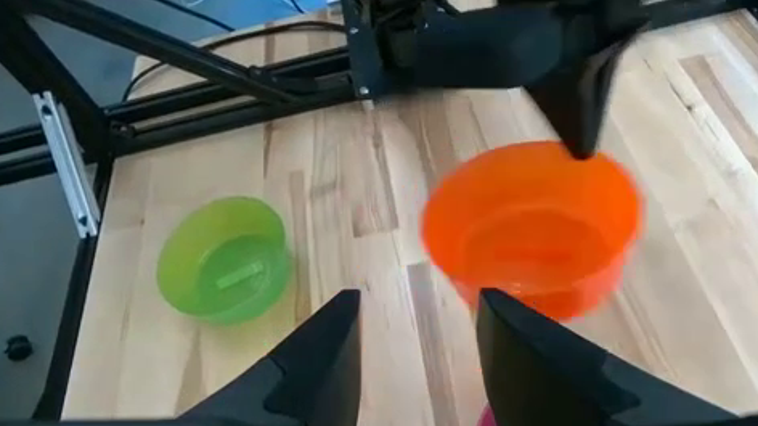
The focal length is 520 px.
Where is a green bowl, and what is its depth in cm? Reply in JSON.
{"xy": [225, 259], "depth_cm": 49.6}
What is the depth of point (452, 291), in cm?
43.6
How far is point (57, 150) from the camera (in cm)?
53.5
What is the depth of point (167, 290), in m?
0.450
